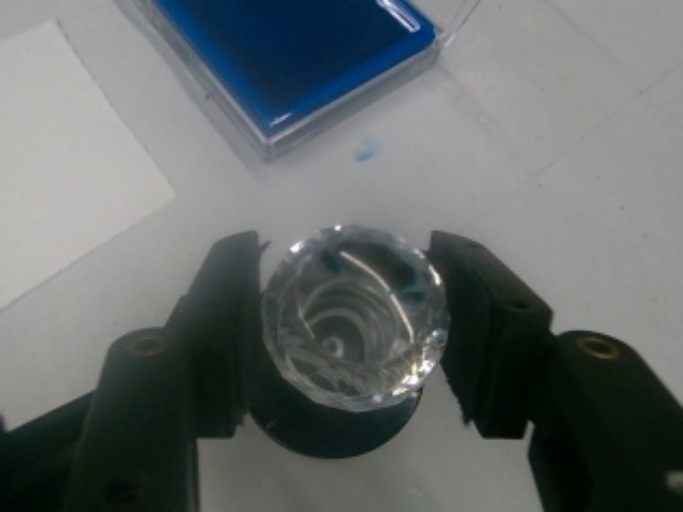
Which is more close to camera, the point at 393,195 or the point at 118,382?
point at 118,382

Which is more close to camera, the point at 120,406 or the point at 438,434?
point at 120,406

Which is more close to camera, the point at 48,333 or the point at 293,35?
point at 48,333

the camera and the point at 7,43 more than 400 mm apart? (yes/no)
no

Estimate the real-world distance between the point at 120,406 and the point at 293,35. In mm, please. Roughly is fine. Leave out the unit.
160

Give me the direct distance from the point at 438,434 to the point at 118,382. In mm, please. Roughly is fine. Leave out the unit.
109

